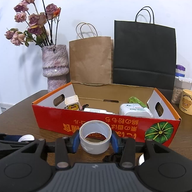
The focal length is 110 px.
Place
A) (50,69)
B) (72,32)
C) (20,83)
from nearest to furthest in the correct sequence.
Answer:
(50,69) → (72,32) → (20,83)

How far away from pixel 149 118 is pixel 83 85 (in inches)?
12.23

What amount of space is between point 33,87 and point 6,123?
45.3 cm

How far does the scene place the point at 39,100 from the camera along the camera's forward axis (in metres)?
0.26

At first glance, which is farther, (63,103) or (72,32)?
(72,32)

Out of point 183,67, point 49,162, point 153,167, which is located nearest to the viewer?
point 153,167

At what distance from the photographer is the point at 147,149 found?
0.07m

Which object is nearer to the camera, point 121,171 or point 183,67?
point 121,171

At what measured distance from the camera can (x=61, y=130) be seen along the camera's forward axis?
23.8cm

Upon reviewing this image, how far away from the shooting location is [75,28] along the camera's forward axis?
0.50 m

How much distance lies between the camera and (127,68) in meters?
0.40

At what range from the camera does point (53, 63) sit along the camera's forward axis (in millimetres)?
454

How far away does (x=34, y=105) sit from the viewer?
0.763 feet

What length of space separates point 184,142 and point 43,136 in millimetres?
353

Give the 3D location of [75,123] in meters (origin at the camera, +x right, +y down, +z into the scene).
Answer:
(-0.042, 0.055, 0.216)

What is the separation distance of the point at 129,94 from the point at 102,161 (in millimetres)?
284

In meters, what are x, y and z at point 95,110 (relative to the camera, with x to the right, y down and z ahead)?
(-0.001, 0.039, 0.294)

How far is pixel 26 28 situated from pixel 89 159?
835mm

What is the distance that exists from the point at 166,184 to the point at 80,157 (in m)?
0.18

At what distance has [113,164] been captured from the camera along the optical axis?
2.09 inches

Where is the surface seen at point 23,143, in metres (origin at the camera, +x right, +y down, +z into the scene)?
(-0.108, 0.068, 0.124)

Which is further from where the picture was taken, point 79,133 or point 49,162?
point 49,162

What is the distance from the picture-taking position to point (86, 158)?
17.7 cm
